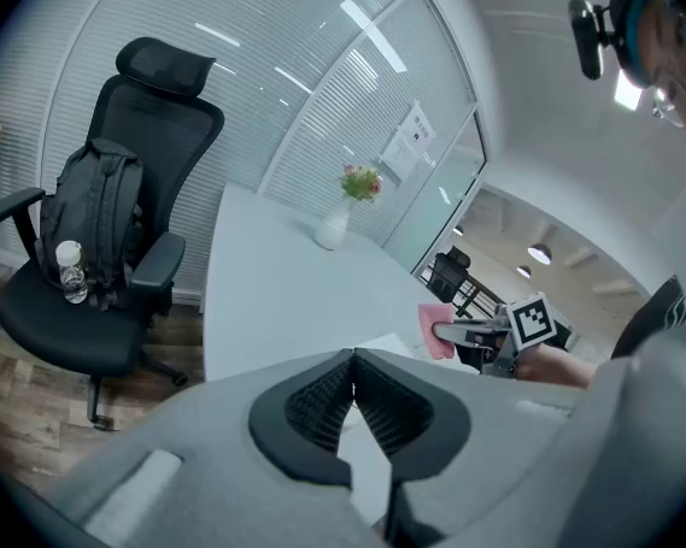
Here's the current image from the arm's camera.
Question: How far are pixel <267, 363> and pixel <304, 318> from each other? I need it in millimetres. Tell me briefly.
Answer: Approximately 107 millimeters.

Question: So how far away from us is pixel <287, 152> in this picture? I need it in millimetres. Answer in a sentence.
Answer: Its depth is about 760 millimeters.

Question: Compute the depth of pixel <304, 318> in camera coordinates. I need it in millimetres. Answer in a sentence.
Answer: Pixel <304, 318> sits about 297 millimeters away.

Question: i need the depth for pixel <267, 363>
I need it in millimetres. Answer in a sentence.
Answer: I'd estimate 198 millimeters.

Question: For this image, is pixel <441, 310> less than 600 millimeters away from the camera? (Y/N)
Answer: Y.

